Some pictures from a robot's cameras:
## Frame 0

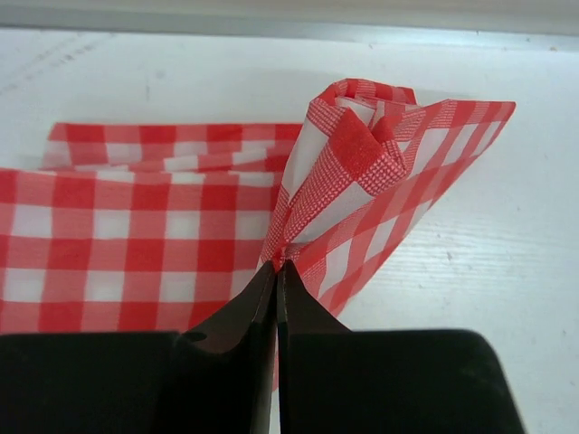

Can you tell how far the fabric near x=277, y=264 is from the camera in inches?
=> around 5.3 inches
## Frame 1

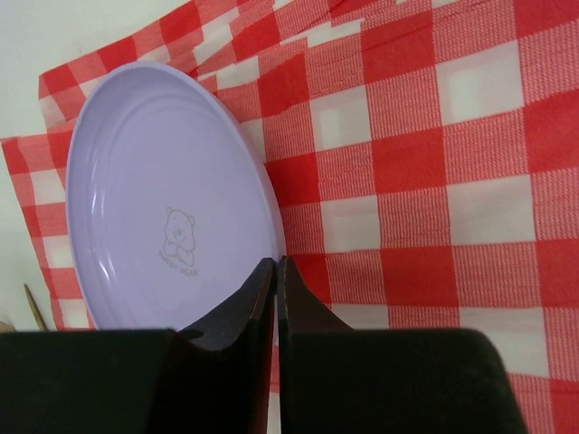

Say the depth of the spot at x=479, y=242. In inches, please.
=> around 6.0 inches
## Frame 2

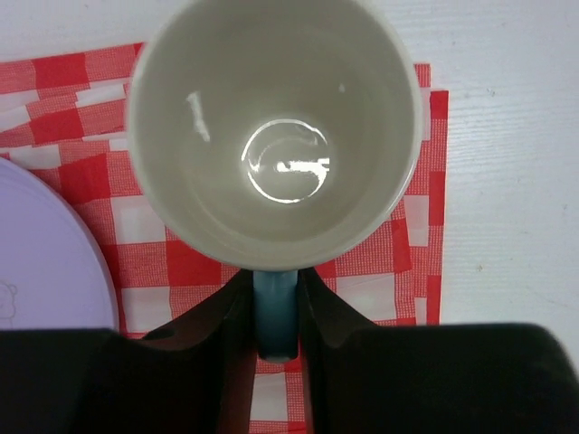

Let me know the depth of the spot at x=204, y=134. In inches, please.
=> around 5.2 inches
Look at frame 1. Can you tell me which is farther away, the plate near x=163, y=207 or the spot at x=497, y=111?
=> the plate near x=163, y=207
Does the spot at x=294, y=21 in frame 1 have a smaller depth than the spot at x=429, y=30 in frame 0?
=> yep
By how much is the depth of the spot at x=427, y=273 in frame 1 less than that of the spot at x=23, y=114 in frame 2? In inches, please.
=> 1.7 inches
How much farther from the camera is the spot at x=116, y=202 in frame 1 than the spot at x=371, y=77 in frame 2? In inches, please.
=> 5.1 inches
